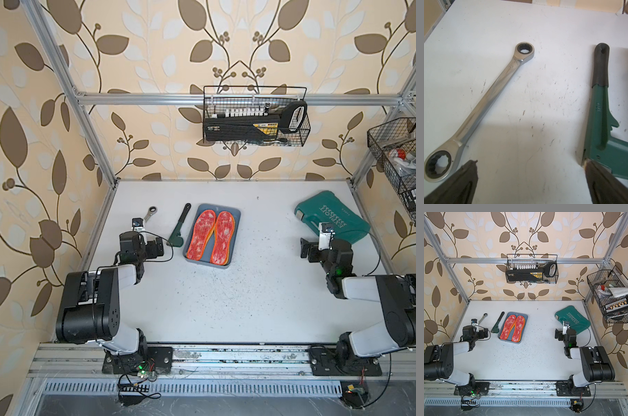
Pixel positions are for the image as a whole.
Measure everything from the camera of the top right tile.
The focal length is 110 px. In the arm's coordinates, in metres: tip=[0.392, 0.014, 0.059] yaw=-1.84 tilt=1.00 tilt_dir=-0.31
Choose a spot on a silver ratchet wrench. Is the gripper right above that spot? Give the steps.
Silver ratchet wrench: at (483, 105)
Going straight down, the gripper lands at: (529, 168)
Gap right in the picture ~ -0.068 m
Gap up in the picture ~ 0.074 m
Picture right, in the arm's axes = (cos(yaw), sin(yaw)) = (cos(-1.84), sin(-1.84)) = (-0.266, -0.964)
Picture up, in the arm's axes = (-sin(yaw), cos(yaw)) = (0.964, -0.266)
Move = gap right * picture right + gap up * picture up = -0.068 * (-0.266, -0.964) + 0.074 * (0.964, -0.266) = (0.089, 0.046) m
New position = tip + move = (0.392, 0.014) + (0.089, 0.046) = (0.481, 0.060) m
Length of the move = sqrt(0.089**2 + 0.046**2) = 0.100 m
Lined up (within 0.02 m)? 0.100 >= 0.02, so no
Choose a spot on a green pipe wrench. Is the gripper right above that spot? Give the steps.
Green pipe wrench: at (599, 115)
Going straight down, the gripper lands at: (529, 168)
Gap right in the picture ~ 0.096 m
Gap up in the picture ~ 0.061 m
Picture right, in the arm's axes = (cos(yaw), sin(yaw)) = (cos(-1.84), sin(-1.84)) = (-0.266, -0.964)
Picture up, in the arm's axes = (-sin(yaw), cos(yaw)) = (0.964, -0.266)
Move = gap right * picture right + gap up * picture up = 0.096 * (-0.266, -0.964) + 0.061 * (0.964, -0.266) = (0.033, -0.109) m
New position = tip + move = (0.392, 0.014) + (0.033, -0.109) = (0.425, -0.095) m
Length of the move = sqrt(0.033**2 + (-0.109)**2) = 0.114 m
Lined up (within 0.02 m)? 0.114 >= 0.02, so no
